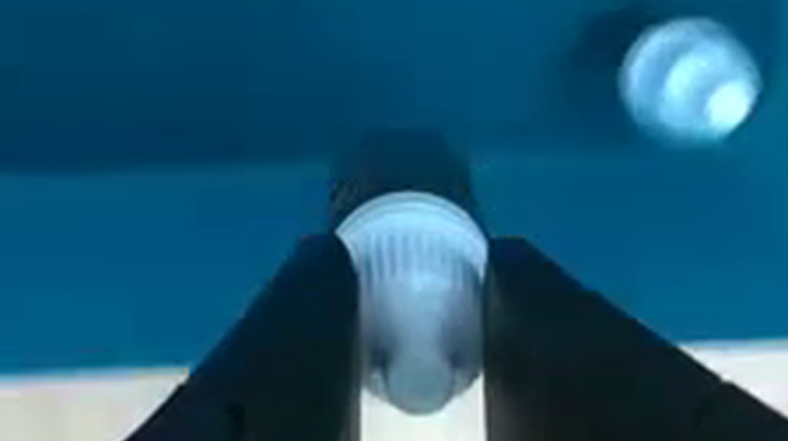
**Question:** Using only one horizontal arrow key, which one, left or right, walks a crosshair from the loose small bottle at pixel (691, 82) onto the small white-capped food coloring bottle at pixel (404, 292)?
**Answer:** left

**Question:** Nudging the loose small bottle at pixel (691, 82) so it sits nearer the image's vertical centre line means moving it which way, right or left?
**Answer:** left

